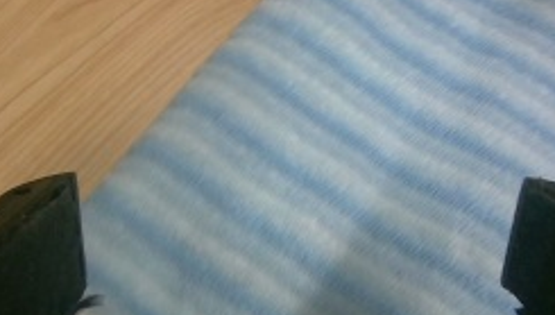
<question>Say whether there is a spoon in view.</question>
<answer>No, there isn't.</answer>
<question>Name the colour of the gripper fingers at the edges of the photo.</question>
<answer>The gripper fingers are black.</answer>
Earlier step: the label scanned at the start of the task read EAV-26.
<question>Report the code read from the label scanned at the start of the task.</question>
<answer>EAV-26</answer>
<question>The cloth at <427, 196> is how far from the camera? Roughly is fine.</question>
<answer>6 in.</answer>
<question>Using depth, how far is the cloth at <427, 196> from the spot at pixel <538, 234>? Roughly is fine.</question>
<answer>3 in.</answer>
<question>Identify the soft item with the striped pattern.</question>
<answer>It is a piece of cloth.</answer>
